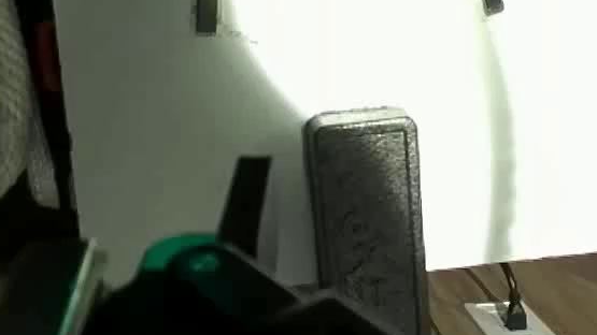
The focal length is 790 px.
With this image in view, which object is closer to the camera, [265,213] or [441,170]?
[265,213]

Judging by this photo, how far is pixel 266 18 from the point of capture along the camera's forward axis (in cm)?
37.8

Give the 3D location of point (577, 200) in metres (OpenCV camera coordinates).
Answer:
(0.149, 0.018, 0.416)

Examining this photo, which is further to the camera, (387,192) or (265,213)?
(387,192)

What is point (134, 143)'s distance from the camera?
0.389 m

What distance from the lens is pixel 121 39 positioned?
0.377 metres

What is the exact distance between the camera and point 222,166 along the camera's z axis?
394 mm

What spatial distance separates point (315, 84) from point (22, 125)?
145mm

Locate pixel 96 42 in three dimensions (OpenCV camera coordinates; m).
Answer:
(-0.095, -0.060, 0.377)

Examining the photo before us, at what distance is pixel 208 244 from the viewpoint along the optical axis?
117 millimetres

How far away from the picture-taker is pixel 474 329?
102.3 centimetres

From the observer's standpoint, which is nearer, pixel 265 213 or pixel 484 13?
pixel 265 213

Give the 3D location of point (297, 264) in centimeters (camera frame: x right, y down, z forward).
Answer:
(0.0, 4.9, 41.1)

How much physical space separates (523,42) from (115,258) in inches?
9.06

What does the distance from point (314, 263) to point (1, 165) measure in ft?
0.542

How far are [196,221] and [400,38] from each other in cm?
13.6

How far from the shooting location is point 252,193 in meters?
0.135

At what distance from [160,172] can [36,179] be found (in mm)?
68

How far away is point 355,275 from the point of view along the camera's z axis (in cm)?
39.6

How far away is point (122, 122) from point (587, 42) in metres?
0.237

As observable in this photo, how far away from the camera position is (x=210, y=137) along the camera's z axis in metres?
0.390
